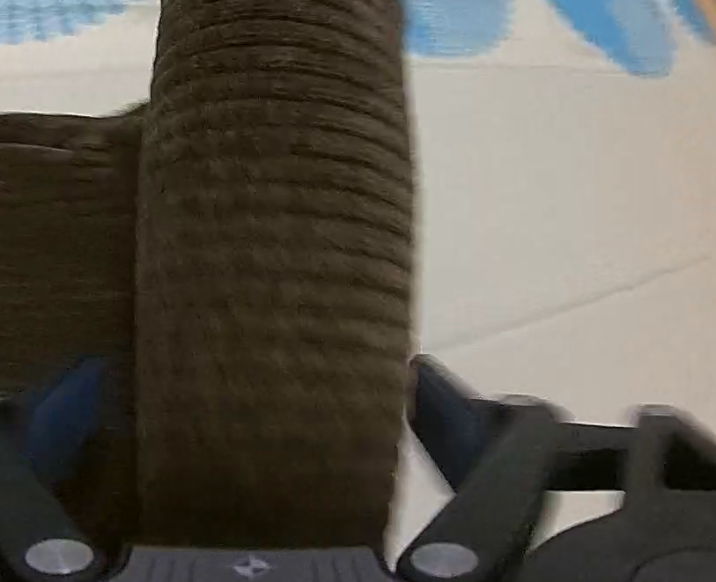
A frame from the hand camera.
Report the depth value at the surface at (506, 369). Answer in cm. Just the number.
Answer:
35.4
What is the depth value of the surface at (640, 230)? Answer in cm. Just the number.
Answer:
47.5
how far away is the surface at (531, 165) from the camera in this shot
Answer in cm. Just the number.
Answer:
43.0
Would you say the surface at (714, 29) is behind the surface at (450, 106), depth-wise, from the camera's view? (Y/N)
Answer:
Y
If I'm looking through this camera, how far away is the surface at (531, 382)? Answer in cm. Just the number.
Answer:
36.1
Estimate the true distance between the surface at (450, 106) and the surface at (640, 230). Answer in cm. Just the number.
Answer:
19.0
